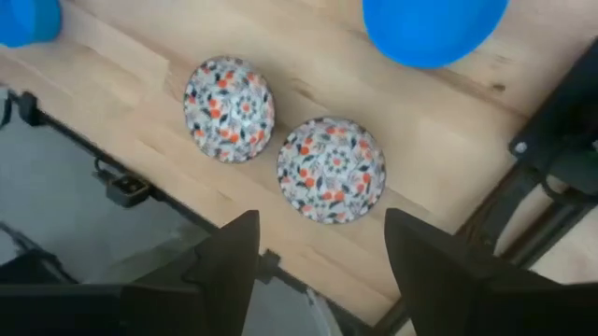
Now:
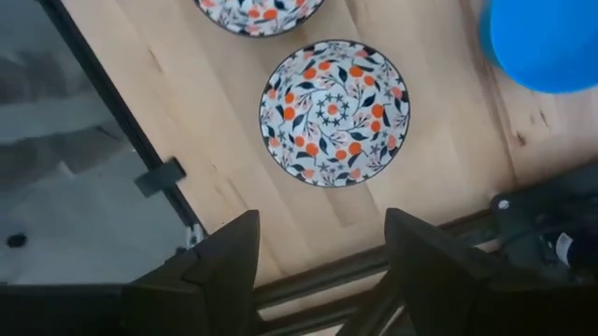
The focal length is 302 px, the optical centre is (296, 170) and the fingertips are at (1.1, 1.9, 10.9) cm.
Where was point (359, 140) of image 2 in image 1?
[366, 171]
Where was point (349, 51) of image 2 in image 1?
[311, 126]
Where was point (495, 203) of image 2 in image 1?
[514, 150]
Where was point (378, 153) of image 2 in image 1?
[378, 173]
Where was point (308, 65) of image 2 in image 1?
[298, 147]
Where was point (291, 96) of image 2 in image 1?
[304, 170]
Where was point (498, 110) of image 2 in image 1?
[458, 80]
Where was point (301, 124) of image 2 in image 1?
[323, 183]
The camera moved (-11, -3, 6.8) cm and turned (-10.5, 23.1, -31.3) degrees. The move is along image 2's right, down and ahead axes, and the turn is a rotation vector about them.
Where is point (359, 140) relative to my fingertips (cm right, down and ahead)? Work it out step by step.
Same point in image 1: (366, 171)
Lens distortion: small
With the camera's turn undone = (366, 171) rotated by (10.5, -23.1, 31.3) degrees = (253, 121)
Parallax in x = 253 - 359 = -106 px
Pixels from centre = 253 - 296 = -43 px
Depth = (focal length · move right - pixels from centre · move ahead) / parallax = (302 · (-11) - (-43) · 6.8) / (-106) = (-3322 - (-292.4)) / (-106) = -3029.6 / (-106) = 28.6 cm
Right of the camera = (x - centre x) · depth / focal length = (359 - 296) · 28.6 / 302 = 6.0 cm
Down from the camera = (y - centre y) · depth / focal length = (140 - 170) · 28.6 / 302 = -2.8 cm
Offset = (right, down, depth) - fingertips = (6.0, -2.8, 28.6) - (1.1, 1.9, 10.9) = (4.9, -4.7, 17.7) cm
Between the fingers? no
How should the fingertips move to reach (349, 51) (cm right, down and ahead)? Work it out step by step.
Same point in image 1: (311, 126)
Lens distortion: small
With the camera's turn undone = (311, 126) rotated by (10.5, -23.1, 31.3) degrees = (228, 47)
Parallax in x = 228 - 349 = -121 px
Pixels from centre = 228 - 296 = -68 px
Depth = (focal length · move right - pixels from centre · move ahead) / parallax = (302 · (-11) - (-68) · 6.8) / (-121) = (-3322 - (-462.4)) / (-121) = -2859.6 / (-121) = 23.6 cm
Right of the camera = (x - centre x) · depth / focal length = (349 - 296) · 23.6 / 302 = 4.1 cm
Down from the camera = (y - centre y) · depth / focal length = (51 - 170) · 23.6 / 302 = -9.3 cm
Offset = (right, down, depth) - fingertips = (4.1, -9.3, 23.6) - (1.1, 1.9, 10.9) = (3.0, -11.2, 12.7) cm
Between the fingers? no
